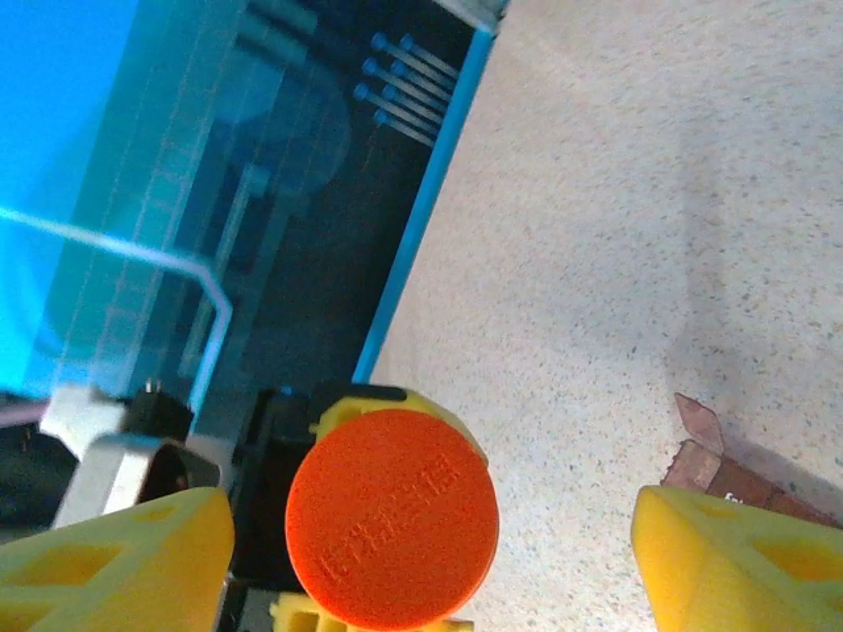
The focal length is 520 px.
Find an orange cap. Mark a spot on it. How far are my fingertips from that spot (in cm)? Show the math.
Where the fingertips would meet: at (431, 512), depth ≈ 9.3 cm
Orange cap: at (391, 518), depth ≈ 11.7 cm
Ahead = object depth - fingertip depth = 11.7 - 9.3 = 2.4 cm
Right of the fingertips ≈ -0.9 cm
Down from the fingertips ≈ 1.0 cm
Straight-line distance = √(ahead² + right² + down²) = √(2.4² + (-0.9)² + 1.0²) = 2.8 cm
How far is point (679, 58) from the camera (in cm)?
43.0
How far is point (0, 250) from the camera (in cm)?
58.0
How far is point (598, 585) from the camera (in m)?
0.362
